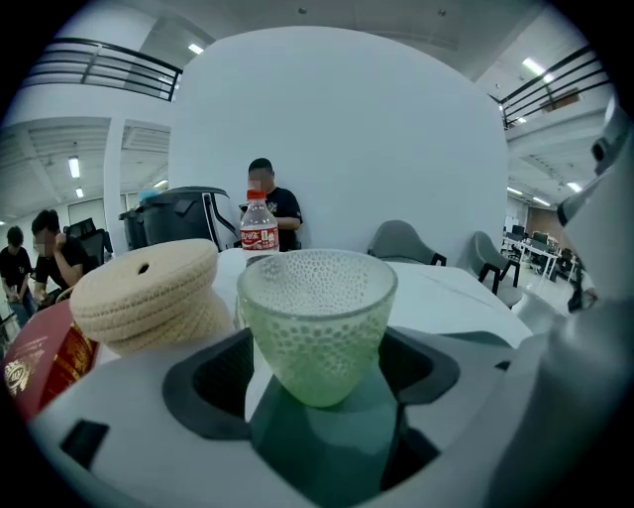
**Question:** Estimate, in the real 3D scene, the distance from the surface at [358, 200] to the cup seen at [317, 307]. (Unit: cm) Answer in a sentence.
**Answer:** From the surface at [358, 200] to the cup seen at [317, 307] it is 108.6cm.

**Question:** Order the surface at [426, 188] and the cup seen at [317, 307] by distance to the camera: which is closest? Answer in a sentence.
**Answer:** In this photo, of the surface at [426, 188] and the cup seen at [317, 307], the one closer to the camera is the cup seen at [317, 307].

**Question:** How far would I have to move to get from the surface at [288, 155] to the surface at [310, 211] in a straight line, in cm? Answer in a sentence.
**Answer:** Measured in 3D, the distance from the surface at [288, 155] to the surface at [310, 211] is 50.4cm.

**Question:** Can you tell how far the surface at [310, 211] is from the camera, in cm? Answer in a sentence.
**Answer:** The distance between the lens and the surface at [310, 211] is 118.2cm.

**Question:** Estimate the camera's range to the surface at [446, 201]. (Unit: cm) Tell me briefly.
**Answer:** Measured from the camera, the surface at [446, 201] is 88.9cm away.

